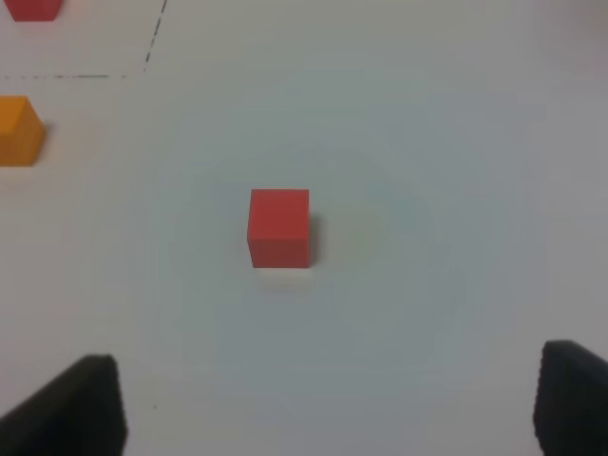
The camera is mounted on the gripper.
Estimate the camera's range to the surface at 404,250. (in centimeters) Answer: 37.4
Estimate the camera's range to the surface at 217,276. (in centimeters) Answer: 36.4
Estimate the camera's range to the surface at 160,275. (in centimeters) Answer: 36.5
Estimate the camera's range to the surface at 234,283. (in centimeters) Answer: 36.1
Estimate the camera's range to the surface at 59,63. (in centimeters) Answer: 48.2
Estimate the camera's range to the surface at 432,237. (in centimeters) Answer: 37.9
